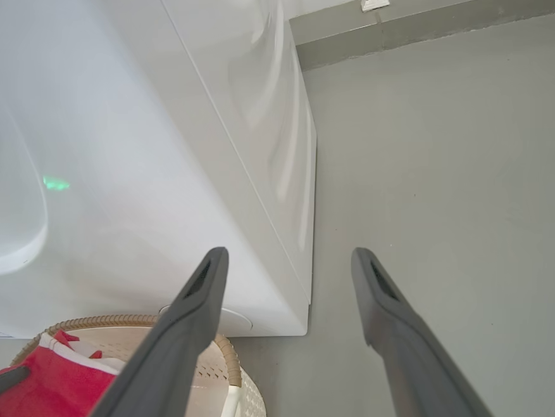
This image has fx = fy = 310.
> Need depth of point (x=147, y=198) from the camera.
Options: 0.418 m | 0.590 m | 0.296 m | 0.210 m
0.210 m
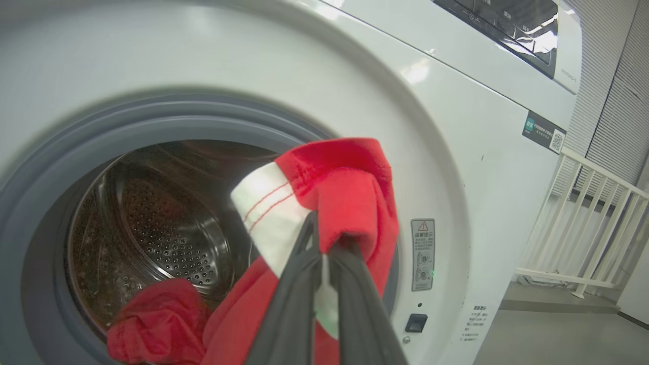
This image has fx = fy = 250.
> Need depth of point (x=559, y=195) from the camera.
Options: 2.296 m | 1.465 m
1.465 m
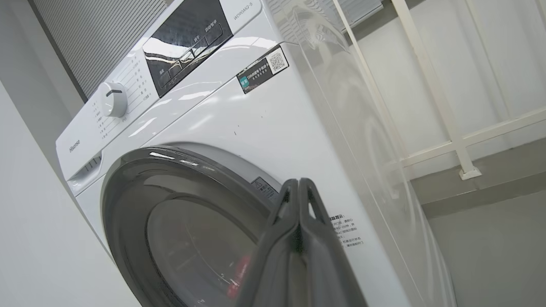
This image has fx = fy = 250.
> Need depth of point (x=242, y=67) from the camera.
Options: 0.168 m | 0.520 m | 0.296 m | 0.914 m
0.296 m
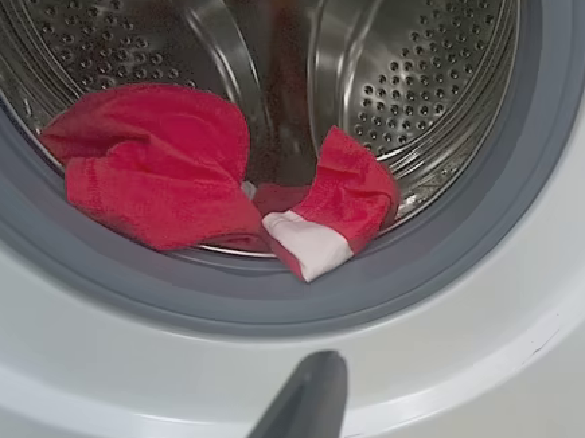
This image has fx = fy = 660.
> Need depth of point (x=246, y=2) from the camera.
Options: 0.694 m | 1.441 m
0.694 m
